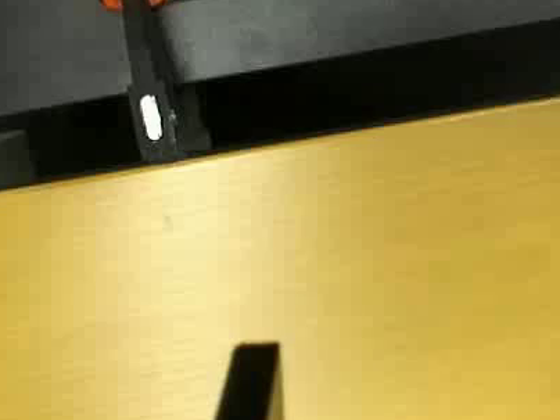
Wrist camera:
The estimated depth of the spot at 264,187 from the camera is 0.590 m.
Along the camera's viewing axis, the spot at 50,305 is 0.606 m out.
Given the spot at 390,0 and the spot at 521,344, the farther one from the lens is the spot at 521,344.
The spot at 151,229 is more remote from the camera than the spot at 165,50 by 0.106 m.
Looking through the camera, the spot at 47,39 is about 0.505 m away.
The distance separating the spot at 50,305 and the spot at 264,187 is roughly 0.143 m.
